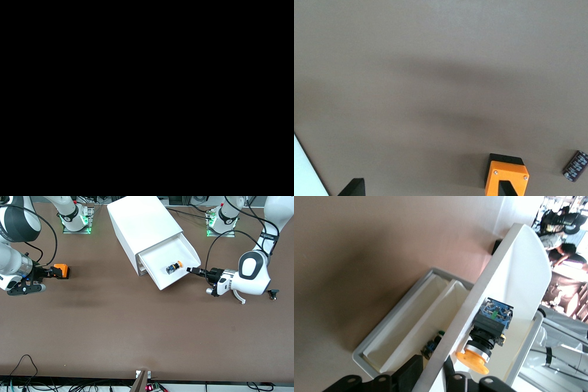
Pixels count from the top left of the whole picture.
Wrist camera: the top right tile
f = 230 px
How far does the camera sit from the small dark cylinder at pixel (577, 165)?
[a] 25 cm
[b] 46 cm
b

Can u tell how long the small dark cylinder at pixel (577, 165) is
[a] 10 cm
[b] 6 cm
[c] 24 cm
[d] 15 cm
b

